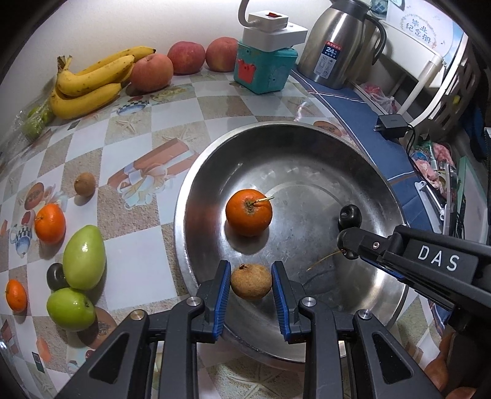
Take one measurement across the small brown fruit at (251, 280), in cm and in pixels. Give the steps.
Real size ≈ 2.3 cm
Edges: (251, 263), (251, 300)
Size in the image = 300 - 263 = 37 px
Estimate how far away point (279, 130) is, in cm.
18.3
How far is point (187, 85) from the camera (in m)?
0.244
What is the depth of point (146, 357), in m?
0.047
